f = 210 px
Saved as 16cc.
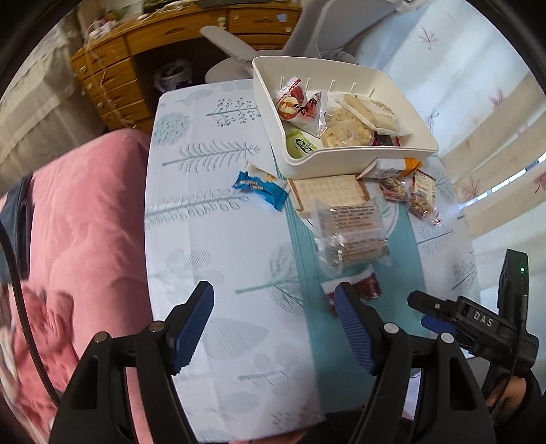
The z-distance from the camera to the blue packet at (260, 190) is 288 millimeters.
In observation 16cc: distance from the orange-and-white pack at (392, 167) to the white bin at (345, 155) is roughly 103 millimeters
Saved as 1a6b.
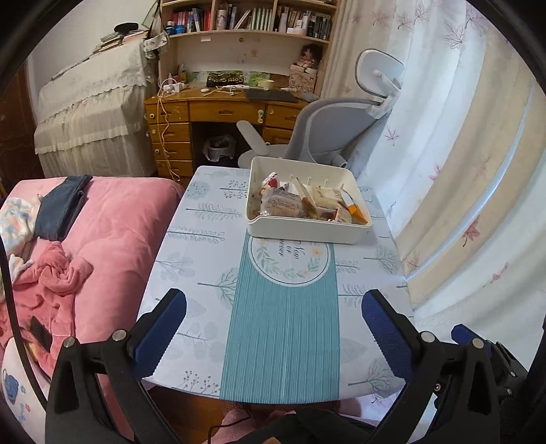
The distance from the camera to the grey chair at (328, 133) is 724 millimeters.
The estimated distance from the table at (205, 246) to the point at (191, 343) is 238 millimeters.
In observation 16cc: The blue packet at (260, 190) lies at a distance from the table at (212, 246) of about 103 millimeters.
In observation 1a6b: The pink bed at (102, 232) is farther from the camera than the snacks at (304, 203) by 93 millimeters.
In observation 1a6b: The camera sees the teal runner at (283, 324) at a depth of 410 millimeters.
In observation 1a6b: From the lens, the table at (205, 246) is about 505 millimeters away.
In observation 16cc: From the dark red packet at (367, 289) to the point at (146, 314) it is 494 millimeters.
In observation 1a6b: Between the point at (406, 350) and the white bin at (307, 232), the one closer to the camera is the point at (406, 350).
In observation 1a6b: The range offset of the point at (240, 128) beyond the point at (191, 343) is 460 millimeters.
